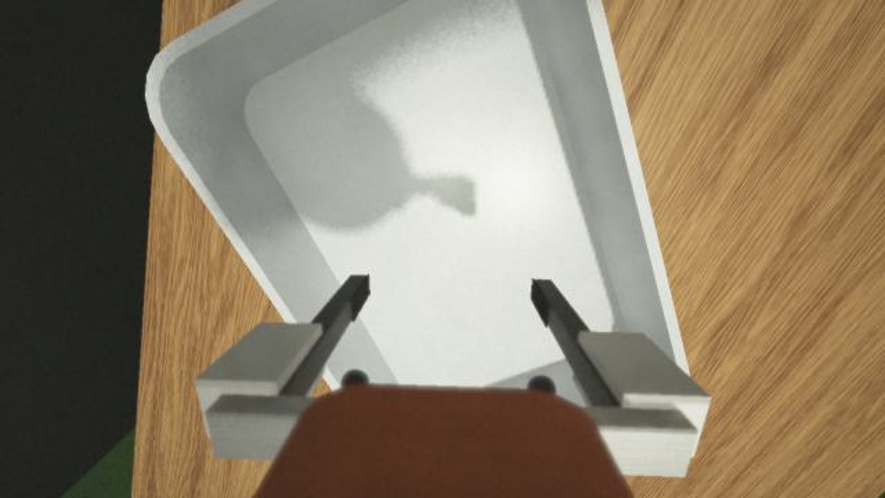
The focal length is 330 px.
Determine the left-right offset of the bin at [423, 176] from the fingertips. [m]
0.019 m left
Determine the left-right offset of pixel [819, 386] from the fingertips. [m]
0.312 m right
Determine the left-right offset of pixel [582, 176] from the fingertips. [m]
0.086 m right
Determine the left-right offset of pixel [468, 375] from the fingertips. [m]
0.015 m right
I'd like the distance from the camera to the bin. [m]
0.220 m
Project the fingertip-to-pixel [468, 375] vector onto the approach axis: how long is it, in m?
0.104 m
